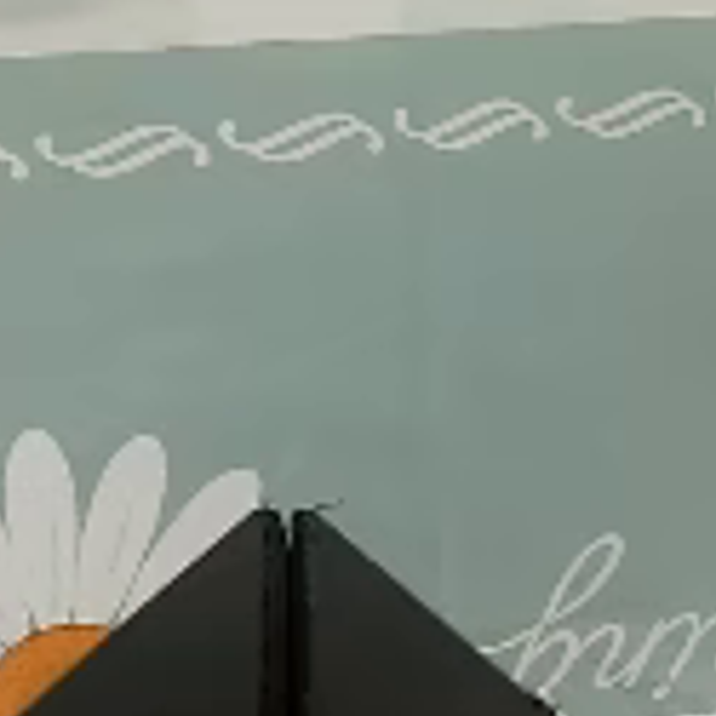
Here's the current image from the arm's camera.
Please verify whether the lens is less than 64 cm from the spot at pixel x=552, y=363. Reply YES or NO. YES.
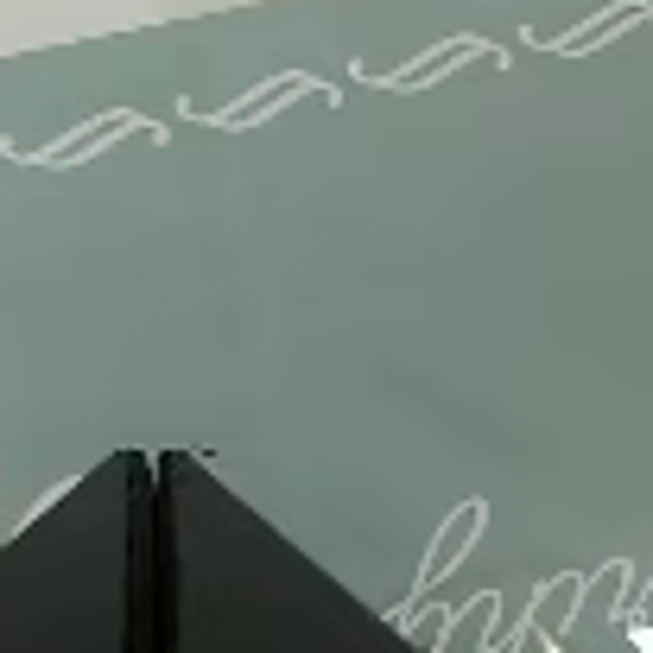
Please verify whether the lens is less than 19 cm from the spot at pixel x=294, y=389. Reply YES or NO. NO.
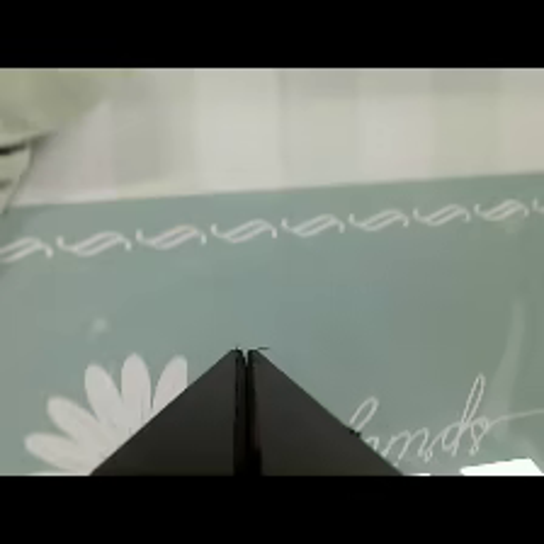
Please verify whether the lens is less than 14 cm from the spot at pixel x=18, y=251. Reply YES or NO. NO.
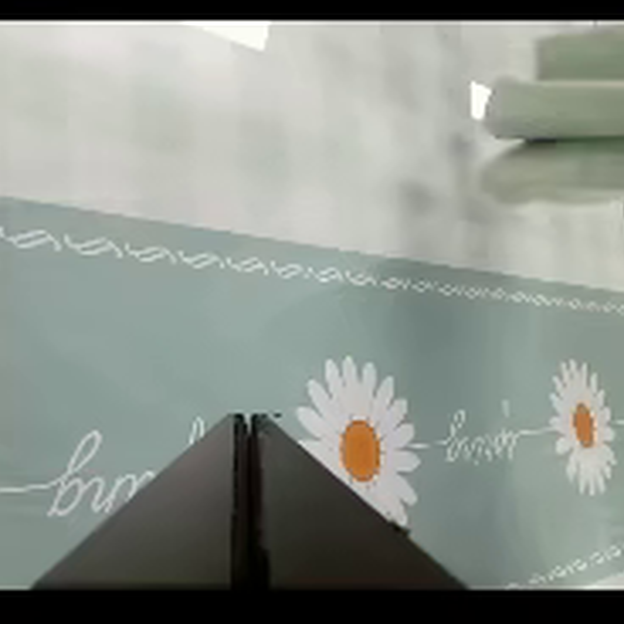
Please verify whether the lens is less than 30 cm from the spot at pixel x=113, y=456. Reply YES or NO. NO.
